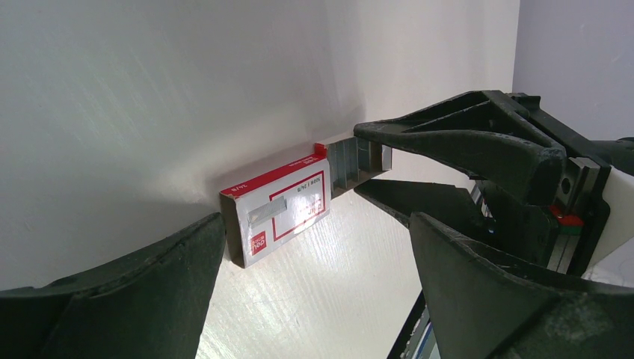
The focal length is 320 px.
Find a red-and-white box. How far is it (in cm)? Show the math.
Position in the image: (276, 203)
Opposite edges: (265, 173), (291, 238)
Apparent span = √((291 - 265)² + (238 - 173)²) = 70 px
Physical span ≈ 3.8 cm
Distance = focal length × physical span / apparent span = 320 × 3.8 / 70 = 17.4 cm
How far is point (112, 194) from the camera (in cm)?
11.4
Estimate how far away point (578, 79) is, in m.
0.658
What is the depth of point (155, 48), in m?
0.117
